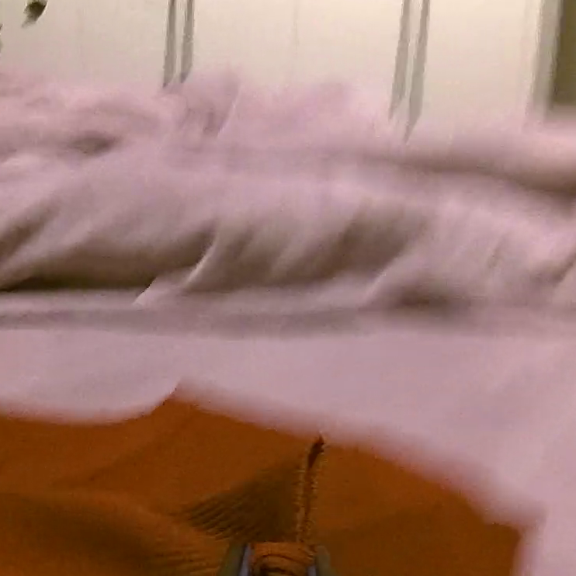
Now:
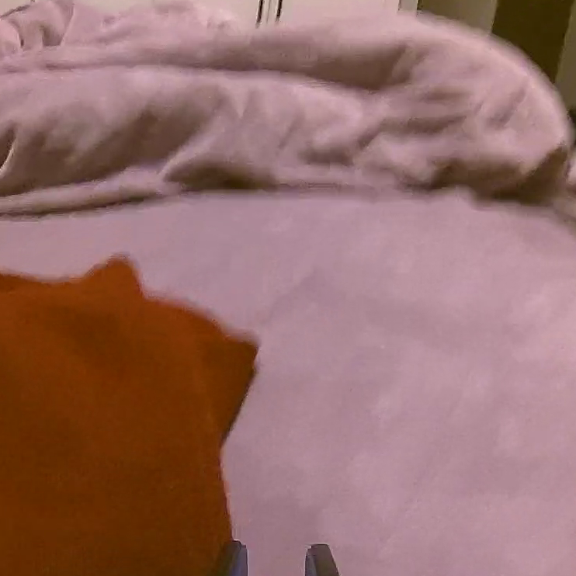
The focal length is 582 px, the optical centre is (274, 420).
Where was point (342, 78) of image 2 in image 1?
[535, 195]
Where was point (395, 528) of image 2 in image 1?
out of view
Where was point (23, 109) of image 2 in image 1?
[221, 210]
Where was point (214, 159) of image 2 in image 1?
[423, 279]
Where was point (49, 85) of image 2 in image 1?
[246, 186]
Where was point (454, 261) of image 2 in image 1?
out of view
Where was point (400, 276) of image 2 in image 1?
out of view
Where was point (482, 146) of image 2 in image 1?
out of view
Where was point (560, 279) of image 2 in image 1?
out of view
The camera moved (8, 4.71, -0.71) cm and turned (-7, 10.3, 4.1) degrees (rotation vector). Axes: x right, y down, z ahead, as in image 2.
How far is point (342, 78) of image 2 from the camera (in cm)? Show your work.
Same point in image 1: (535, 195)
Lens distortion: too large to triangulate
Depth by eye ≈ 52.6 cm
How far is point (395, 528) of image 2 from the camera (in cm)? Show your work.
Same point in image 1: out of view, so can't triangulate
Depth by eye ≈ 20.6 cm
